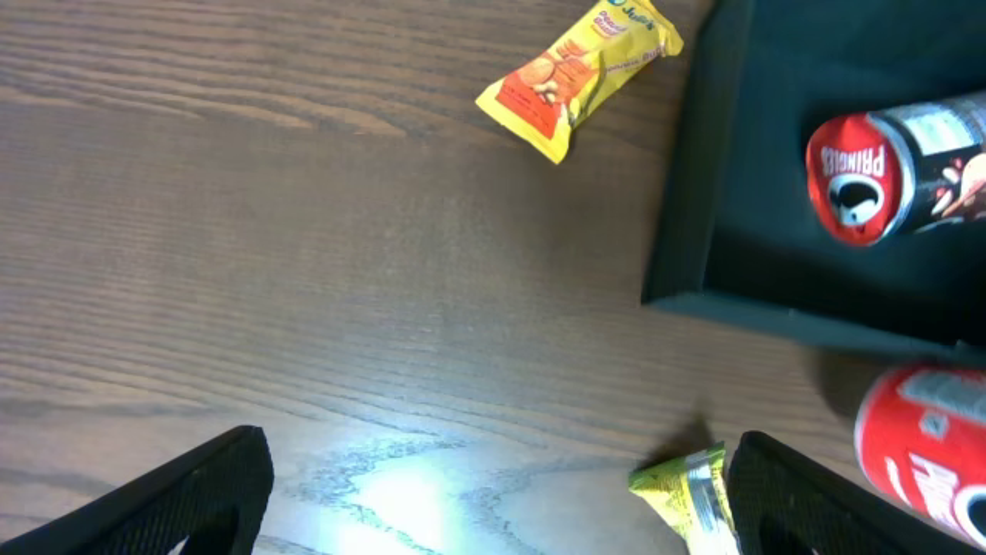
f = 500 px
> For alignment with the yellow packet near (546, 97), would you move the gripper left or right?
right
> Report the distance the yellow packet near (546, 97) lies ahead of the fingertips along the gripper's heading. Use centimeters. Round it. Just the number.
23
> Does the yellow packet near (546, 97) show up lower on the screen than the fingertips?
no
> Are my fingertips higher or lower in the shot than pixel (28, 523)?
higher
